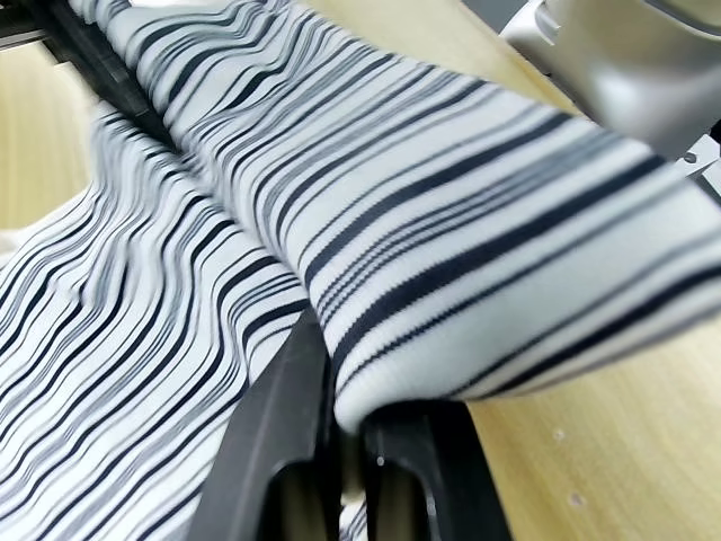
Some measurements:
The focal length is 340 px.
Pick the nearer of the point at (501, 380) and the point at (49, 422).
the point at (501, 380)
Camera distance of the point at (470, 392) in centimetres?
Looks like 6.1 centimeters.
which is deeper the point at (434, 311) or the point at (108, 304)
The point at (108, 304), by depth.
